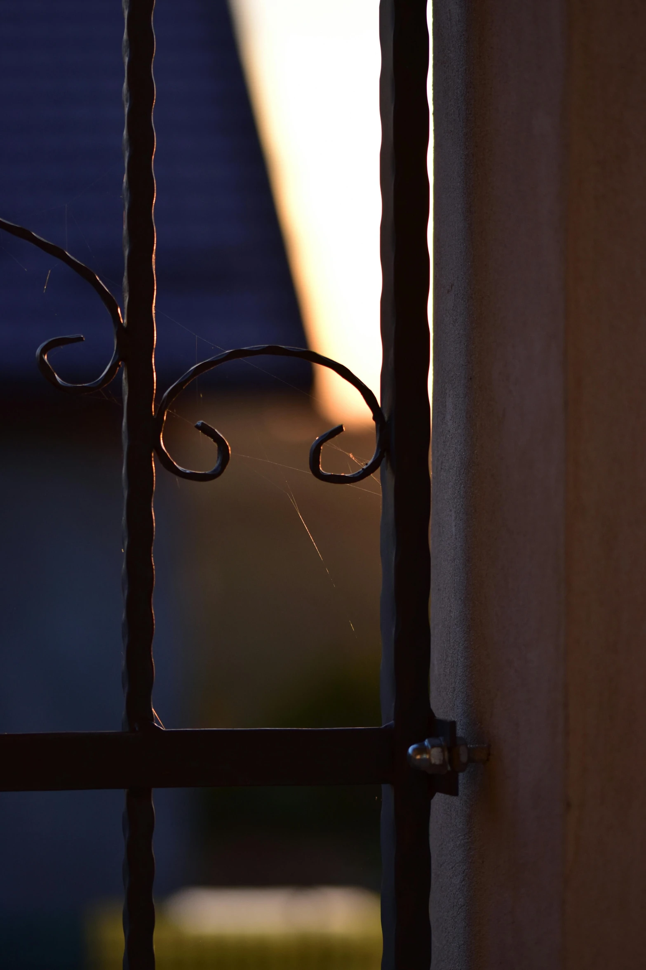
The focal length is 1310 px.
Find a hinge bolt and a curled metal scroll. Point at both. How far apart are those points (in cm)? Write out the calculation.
Hinge bolt: pixel (447, 756), depth ≈ 67.3 cm
Curled metal scroll: pixel (223, 440), depth ≈ 69.1 cm
Difference in the image plane ≈ 19.9 cm
Depth difference = 69.1 − 67.3 = 1.8 cm
Total distance = √(difference in the image plane² + depth difference²) = √(19.9² + 1.8²) = 20.0 cm
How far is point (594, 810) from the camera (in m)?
0.625
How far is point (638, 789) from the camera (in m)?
0.631
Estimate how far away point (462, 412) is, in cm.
70.8
